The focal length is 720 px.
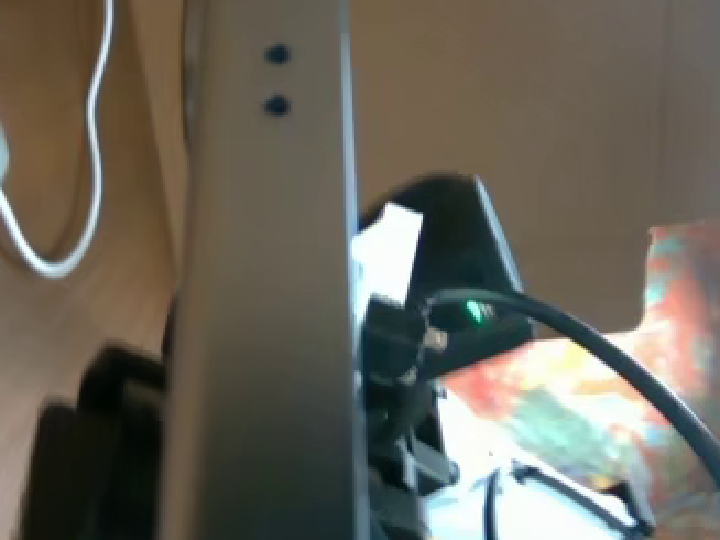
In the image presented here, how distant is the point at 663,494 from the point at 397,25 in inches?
106.65

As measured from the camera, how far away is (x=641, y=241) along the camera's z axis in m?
0.994

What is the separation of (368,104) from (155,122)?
0.921 feet

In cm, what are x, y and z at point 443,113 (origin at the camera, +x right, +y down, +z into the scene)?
(10.2, -19.6, 90.5)

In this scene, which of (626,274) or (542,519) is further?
(626,274)

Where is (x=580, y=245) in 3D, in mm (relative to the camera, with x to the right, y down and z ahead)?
(291, -33, 990)

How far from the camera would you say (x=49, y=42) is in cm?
60.7

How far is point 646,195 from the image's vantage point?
37.98 inches

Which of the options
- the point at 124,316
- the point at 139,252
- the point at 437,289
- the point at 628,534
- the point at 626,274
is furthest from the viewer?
the point at 626,274

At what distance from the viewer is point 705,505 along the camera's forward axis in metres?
3.010

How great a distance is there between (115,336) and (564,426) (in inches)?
97.08

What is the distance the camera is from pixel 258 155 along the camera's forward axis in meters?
0.077

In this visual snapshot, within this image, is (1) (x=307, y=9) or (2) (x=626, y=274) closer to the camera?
(1) (x=307, y=9)

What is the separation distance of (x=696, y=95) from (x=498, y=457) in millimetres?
719

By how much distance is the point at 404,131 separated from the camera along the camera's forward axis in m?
0.913

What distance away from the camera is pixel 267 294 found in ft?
0.231

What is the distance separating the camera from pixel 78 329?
632 millimetres

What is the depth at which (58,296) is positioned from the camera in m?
0.593

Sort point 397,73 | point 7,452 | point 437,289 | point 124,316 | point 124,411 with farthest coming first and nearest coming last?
1. point 397,73
2. point 124,316
3. point 7,452
4. point 437,289
5. point 124,411

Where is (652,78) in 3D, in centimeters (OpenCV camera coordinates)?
(35.2, -23.3, 90.1)

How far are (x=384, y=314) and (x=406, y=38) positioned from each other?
760 mm

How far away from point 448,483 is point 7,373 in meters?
0.349

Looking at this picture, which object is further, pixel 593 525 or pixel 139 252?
pixel 139 252
